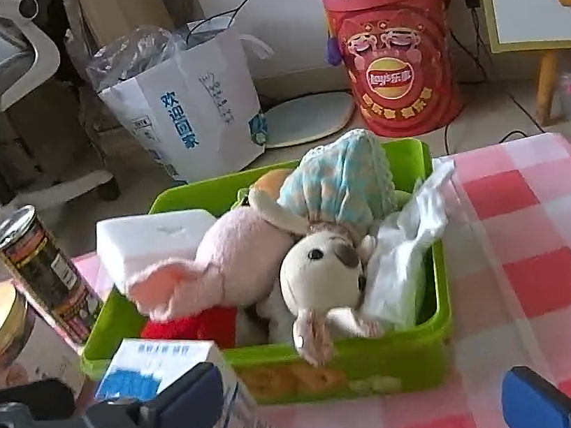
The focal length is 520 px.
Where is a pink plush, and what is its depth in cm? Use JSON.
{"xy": [235, 267], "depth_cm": 30.7}
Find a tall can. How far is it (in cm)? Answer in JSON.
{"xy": [44, 273], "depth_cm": 38.4}
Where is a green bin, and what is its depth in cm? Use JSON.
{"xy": [401, 361], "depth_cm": 29.7}
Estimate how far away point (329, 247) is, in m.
0.304
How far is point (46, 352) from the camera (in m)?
0.345
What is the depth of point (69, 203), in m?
1.383
